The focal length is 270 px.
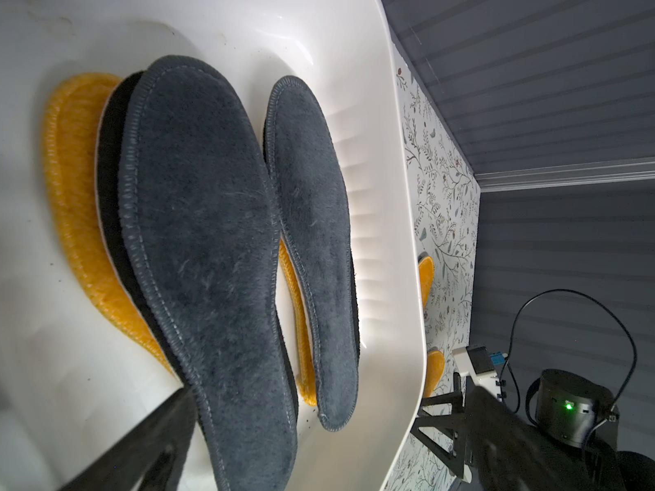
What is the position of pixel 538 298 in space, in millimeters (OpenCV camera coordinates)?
(520, 121, 677)

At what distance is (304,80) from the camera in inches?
9.08

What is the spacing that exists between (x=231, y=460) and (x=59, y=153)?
0.16 meters

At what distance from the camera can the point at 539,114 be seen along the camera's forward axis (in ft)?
1.68

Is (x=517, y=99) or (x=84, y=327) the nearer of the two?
(x=84, y=327)

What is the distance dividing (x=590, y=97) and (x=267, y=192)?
0.58 metres

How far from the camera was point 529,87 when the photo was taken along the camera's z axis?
0.45 m

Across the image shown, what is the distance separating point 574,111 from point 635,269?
0.36 meters

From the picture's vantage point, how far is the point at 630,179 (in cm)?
61.5

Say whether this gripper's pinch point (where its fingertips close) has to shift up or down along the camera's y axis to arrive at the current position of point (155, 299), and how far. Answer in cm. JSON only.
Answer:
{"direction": "up", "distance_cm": 2.7}

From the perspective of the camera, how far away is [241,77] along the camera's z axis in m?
0.19

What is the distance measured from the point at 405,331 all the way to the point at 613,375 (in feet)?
2.03

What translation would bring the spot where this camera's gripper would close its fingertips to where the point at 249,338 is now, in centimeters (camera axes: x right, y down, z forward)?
(-4.6, 0.0, 6.5)

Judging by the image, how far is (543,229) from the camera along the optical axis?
2.287ft

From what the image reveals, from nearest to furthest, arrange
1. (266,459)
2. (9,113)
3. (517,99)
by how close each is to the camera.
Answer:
(9,113) → (266,459) → (517,99)

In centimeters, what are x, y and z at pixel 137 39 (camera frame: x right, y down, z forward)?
(-9.7, -9.9, 14.2)

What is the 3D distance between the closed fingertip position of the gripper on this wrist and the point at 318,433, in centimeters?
19.3

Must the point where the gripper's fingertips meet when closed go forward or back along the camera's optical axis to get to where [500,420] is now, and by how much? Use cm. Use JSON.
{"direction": "back", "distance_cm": 1.8}

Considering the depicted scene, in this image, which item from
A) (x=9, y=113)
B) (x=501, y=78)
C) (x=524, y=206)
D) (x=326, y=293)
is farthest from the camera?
(x=524, y=206)

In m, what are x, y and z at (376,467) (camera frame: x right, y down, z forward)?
(0.040, 0.173, 0.229)

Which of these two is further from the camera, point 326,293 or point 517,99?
point 517,99

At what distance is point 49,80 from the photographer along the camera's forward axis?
0.390ft

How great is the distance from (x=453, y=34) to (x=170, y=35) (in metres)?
0.39

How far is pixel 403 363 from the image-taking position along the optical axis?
0.29m

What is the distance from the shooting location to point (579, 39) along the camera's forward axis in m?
0.36

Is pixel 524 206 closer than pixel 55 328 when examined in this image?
No

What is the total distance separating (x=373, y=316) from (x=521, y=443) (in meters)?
0.23
